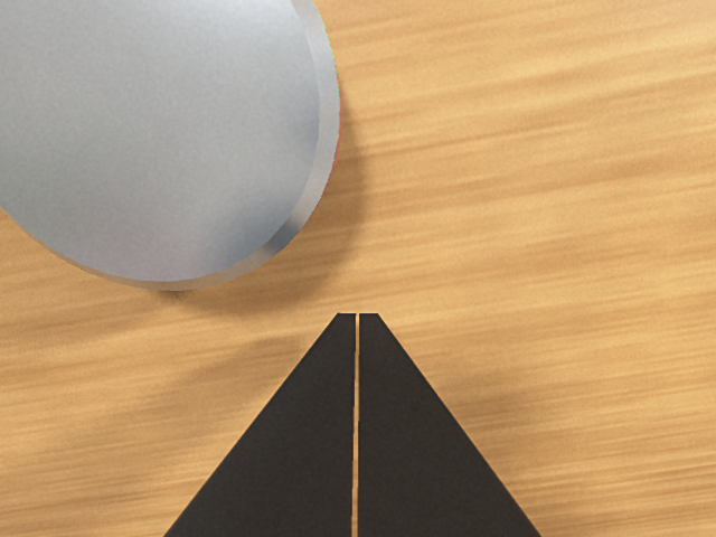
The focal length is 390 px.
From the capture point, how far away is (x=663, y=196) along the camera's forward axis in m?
0.12

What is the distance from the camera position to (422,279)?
0.13 meters

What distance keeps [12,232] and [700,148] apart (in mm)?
214

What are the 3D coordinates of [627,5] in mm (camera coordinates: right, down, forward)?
(73, -71, 107)

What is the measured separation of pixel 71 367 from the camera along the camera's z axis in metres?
0.14

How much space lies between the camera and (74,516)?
0.16 meters

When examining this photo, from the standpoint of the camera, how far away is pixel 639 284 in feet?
0.44

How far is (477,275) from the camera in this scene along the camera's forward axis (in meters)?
0.13

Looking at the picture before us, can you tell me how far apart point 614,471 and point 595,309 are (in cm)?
7.6

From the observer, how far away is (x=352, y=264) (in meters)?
0.13

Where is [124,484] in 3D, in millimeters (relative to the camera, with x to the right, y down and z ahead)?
(-94, 87, 158)

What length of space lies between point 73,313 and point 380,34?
0.436 ft

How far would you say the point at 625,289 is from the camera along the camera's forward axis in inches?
5.27

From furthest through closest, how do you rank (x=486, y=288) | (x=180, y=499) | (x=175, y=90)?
(x=180, y=499) > (x=486, y=288) > (x=175, y=90)

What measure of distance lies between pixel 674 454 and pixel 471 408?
0.09 m

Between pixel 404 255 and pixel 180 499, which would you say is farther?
pixel 180 499

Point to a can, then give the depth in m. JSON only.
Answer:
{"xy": [166, 132], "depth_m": 0.082}
